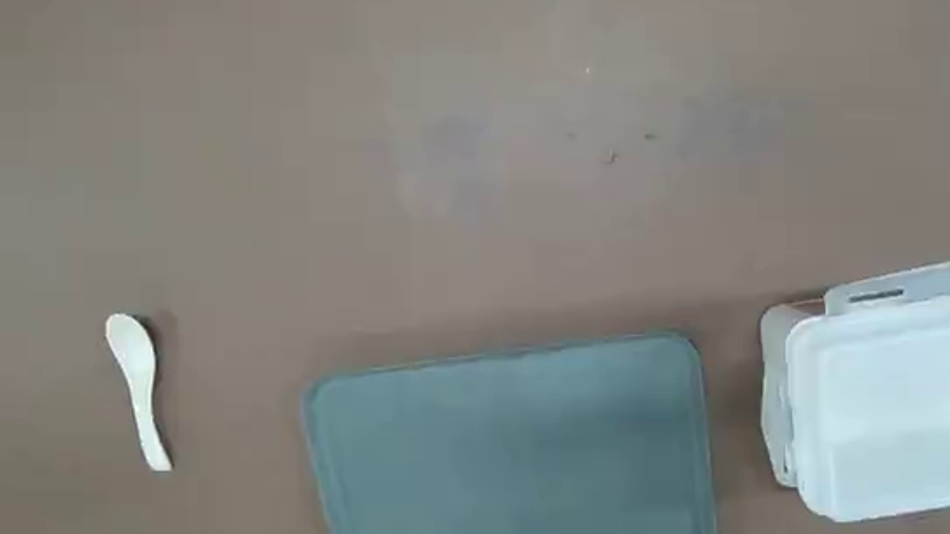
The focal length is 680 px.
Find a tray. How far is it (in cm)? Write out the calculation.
Position in the image: (519, 478)
Opposite edges: (324, 506), (708, 459)
Apparent size = √((708 − 324)² + (506 − 459)²) = 387 px
Actual size ≈ 35.3 cm
Distance = focal length × actual size / apparent size = 680 × 35.3 / 387 = 62.0 cm
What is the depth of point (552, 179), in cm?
55.8
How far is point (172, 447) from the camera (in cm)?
62.1
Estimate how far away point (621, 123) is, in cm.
54.7
